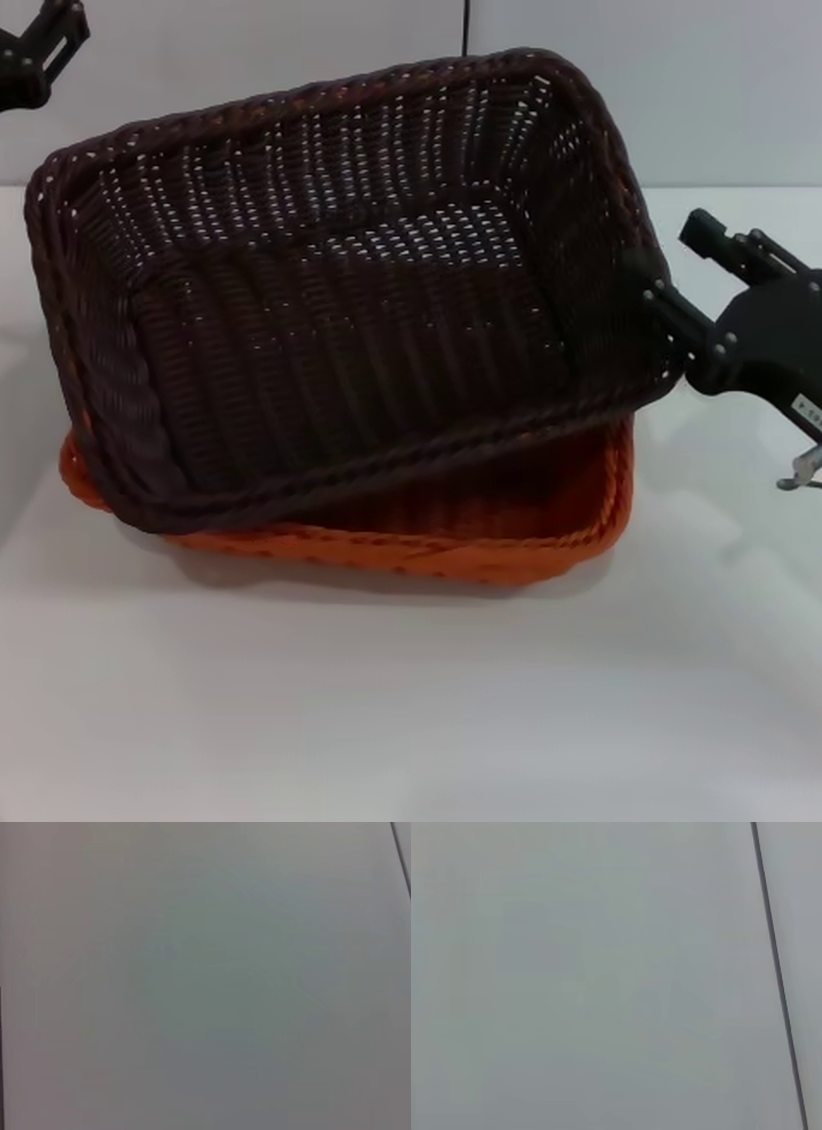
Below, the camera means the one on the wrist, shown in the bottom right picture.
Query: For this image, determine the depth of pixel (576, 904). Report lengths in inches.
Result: 22.7in
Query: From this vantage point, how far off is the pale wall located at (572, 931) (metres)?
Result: 0.576m
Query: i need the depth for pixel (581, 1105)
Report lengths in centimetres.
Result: 55.8cm
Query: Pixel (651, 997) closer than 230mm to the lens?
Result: No
